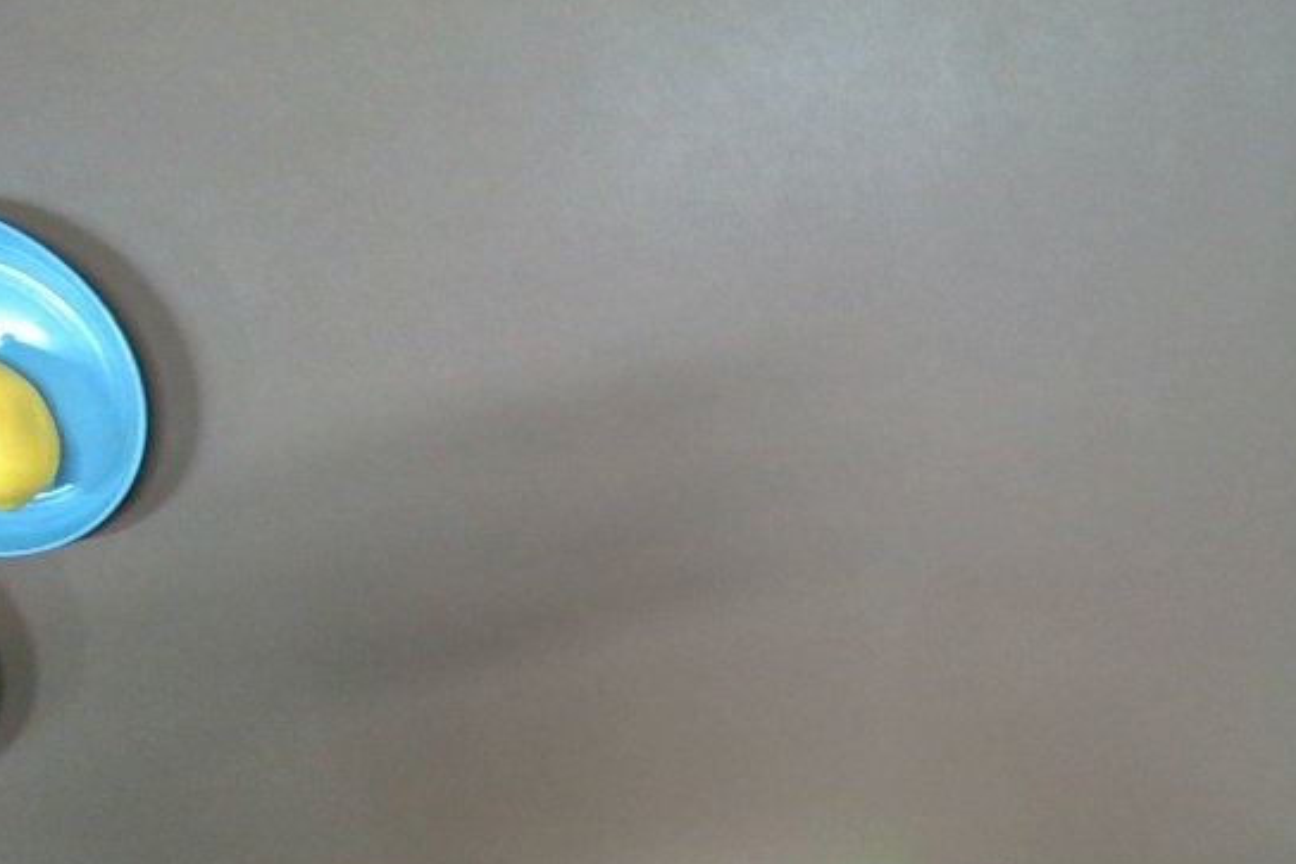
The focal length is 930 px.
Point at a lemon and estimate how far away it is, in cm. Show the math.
Position in the image: (10, 436)
Opposite edges: (25, 379), (25, 503)
Span in the image = 503 − 379 = 124 px
Physical span ≈ 6.9 cm
Depth = focal length × physical span / span in the image = 930 × 6.9 / 124 = 51.8 cm
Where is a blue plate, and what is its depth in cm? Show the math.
Position in the image: (89, 372)
Opposite edges: (67, 267), (67, 541)
Span in the image = 541 − 267 = 274 px
Physical span ≈ 15.8 cm
Depth = focal length × physical span / span in the image = 930 × 15.8 / 274 = 53.6 cm
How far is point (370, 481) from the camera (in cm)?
56.3
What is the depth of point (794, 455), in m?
0.574
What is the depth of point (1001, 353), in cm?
56.0
